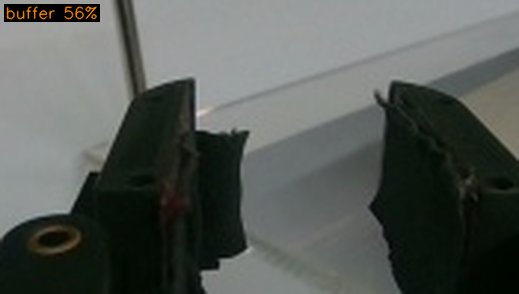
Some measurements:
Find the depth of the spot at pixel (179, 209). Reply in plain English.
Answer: The picture puts the spot at pixel (179, 209) at a depth of 0.080 metres.
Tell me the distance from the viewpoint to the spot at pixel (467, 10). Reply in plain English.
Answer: Along the camera's viewing axis, the spot at pixel (467, 10) is 0.344 metres out.
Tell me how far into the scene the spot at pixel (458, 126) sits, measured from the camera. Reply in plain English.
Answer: Relative to the camera, the spot at pixel (458, 126) sits at a depth of 0.092 metres.
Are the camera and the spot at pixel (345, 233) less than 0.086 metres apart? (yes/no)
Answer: no
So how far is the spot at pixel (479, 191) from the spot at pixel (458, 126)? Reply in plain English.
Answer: From the spot at pixel (479, 191) to the spot at pixel (458, 126) it is 0.018 metres.
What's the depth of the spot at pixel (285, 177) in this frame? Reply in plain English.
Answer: The spot at pixel (285, 177) lies at roughly 0.222 metres from the camera.
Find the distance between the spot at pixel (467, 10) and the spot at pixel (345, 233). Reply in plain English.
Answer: In the real scene, the spot at pixel (467, 10) and the spot at pixel (345, 233) are separated by 0.184 metres, point to point.
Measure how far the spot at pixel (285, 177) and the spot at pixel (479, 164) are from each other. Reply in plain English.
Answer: The spot at pixel (479, 164) lies at a distance from the spot at pixel (285, 177) of about 0.143 metres.
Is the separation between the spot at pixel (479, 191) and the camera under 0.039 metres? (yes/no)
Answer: no
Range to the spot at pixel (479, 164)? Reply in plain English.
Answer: The distance between the lens and the spot at pixel (479, 164) is 0.081 metres.
